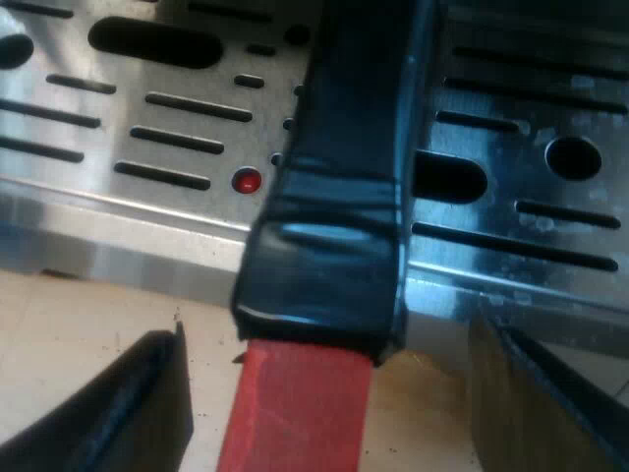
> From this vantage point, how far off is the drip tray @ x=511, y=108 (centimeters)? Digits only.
22.2
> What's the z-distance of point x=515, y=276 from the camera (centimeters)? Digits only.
19.5
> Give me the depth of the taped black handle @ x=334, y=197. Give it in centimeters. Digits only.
9.9
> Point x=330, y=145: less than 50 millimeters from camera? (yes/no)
no
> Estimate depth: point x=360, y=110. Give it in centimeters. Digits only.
10.9
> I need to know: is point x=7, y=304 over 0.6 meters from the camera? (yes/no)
no
